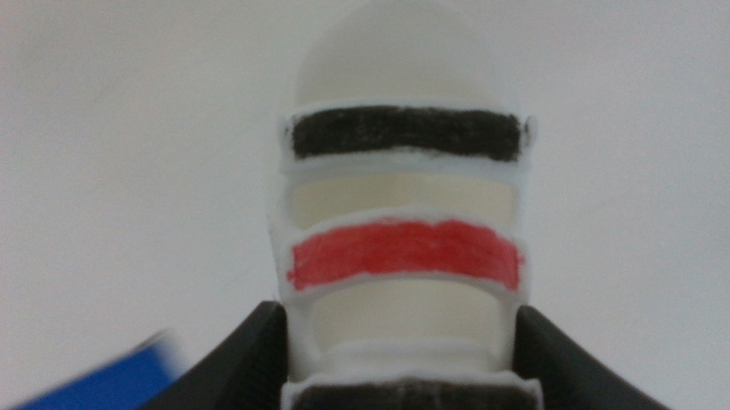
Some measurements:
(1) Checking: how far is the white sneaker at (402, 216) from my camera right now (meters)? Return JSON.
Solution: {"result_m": 0.085}
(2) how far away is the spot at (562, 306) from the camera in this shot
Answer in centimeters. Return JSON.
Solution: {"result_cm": 21.7}
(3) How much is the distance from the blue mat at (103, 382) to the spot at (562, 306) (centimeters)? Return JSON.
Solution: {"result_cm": 21.9}
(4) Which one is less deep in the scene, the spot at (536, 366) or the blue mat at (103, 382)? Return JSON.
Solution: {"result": "spot at (536, 366)"}
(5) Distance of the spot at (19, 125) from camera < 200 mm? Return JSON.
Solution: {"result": false}
